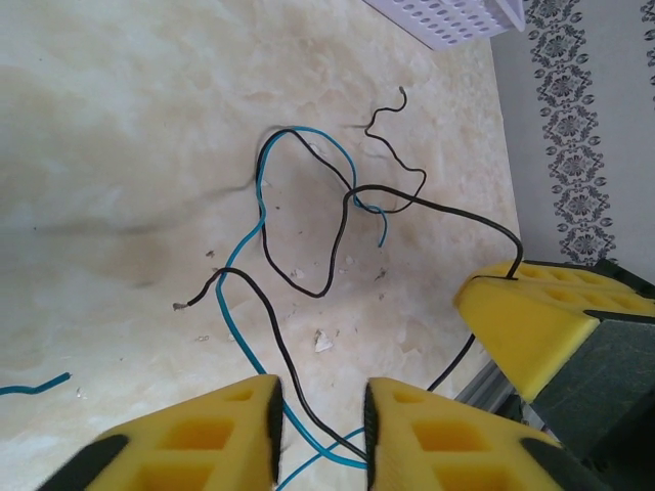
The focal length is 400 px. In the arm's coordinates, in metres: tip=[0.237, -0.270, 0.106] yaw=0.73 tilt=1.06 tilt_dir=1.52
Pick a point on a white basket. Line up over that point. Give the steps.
White basket: at (440, 23)
Going straight down, the gripper lands at: (132, 371)
Gap right in the picture ≈ 0.217 m
Gap up in the picture ≈ 0.280 m
Picture right, in the arm's axes = (cos(yaw), sin(yaw)) = (cos(0.73), sin(0.73)) = (0.745, 0.667)
Picture up, in the arm's axes = (-sin(yaw), cos(yaw)) = (-0.667, 0.745)
Move = gap right × picture right + gap up × picture up = 0.217 × (0.745, 0.667) + 0.280 × (-0.667, 0.745) = (-0.025, 0.353) m
Target = tip + move = (0.237, -0.270) + (-0.025, 0.353) = (0.212, 0.083) m
Distance to move = √((-0.025)² + 0.353²) = 0.354 m
Lined up to begin with (within 0.02 m)? 0.354 ≥ 0.02, so no
